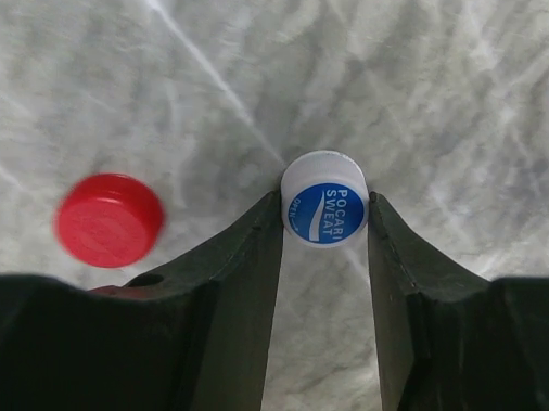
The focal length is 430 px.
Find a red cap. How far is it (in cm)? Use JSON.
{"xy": [110, 218], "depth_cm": 13.5}
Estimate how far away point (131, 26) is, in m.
0.119
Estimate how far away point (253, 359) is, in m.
0.089
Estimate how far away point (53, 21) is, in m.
0.116
